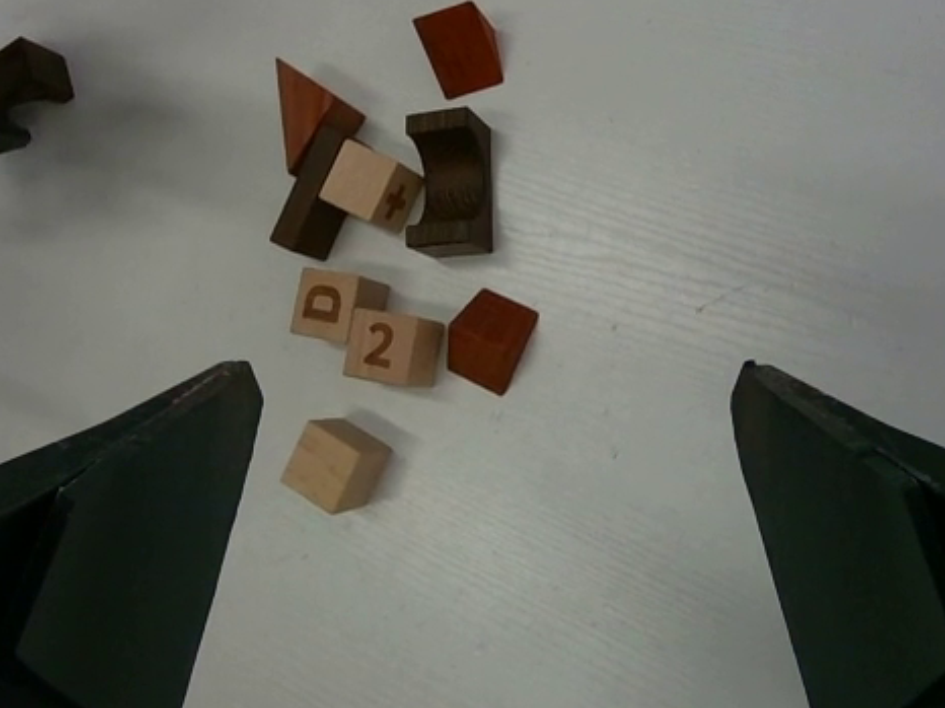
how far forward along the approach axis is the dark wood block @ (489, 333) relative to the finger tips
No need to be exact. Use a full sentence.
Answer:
The approach-axis offset between the TCP and the dark wood block @ (489, 333) is 118 millimeters.
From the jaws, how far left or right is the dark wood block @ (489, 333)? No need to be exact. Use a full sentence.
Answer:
The lateral shift required before the jaws line up with the dark wood block @ (489, 333) is 1 millimeter to the left.
